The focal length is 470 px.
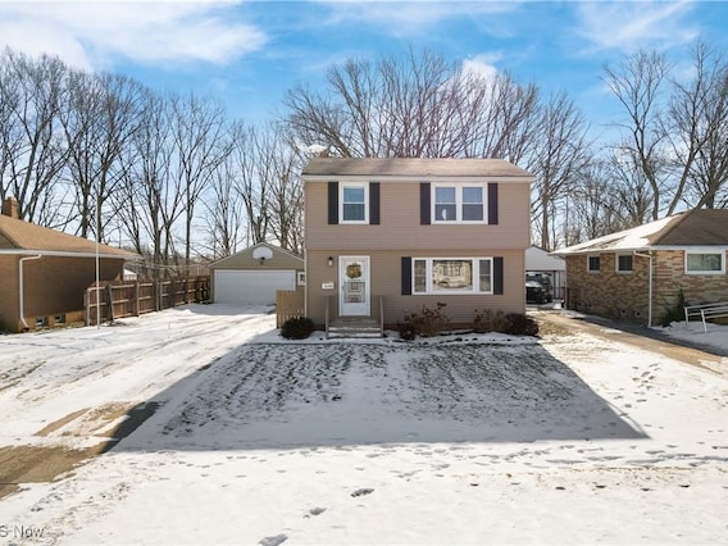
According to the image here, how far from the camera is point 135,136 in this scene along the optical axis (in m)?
34.3

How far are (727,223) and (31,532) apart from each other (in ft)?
74.0

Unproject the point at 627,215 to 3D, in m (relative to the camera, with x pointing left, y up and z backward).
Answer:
(-20.84, 4.51, -36.69)

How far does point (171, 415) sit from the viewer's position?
774 cm

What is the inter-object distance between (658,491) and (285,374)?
7264 mm

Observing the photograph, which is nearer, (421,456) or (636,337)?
(421,456)

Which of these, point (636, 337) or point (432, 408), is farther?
point (636, 337)

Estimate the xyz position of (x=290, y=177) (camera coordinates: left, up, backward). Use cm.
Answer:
(551, 717, -3580)

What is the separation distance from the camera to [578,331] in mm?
15733

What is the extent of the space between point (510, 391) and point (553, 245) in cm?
3921

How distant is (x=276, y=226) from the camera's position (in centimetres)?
3754

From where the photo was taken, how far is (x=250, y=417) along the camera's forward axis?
25.0 ft

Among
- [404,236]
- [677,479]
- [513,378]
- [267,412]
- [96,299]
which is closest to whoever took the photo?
[677,479]

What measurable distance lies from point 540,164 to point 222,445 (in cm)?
3334

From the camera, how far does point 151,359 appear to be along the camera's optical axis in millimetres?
11913

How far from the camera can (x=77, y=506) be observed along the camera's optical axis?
4.65 metres

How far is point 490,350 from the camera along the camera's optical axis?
1257 centimetres

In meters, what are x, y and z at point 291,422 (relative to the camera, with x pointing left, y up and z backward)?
(1.11, -2.30, -7.36)

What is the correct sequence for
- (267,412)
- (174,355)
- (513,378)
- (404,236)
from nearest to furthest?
(267,412) → (513,378) → (174,355) → (404,236)

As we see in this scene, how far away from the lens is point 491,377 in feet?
32.3

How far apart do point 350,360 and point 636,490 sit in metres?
7.45

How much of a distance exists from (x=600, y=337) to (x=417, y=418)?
957 centimetres

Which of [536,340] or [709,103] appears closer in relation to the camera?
[536,340]
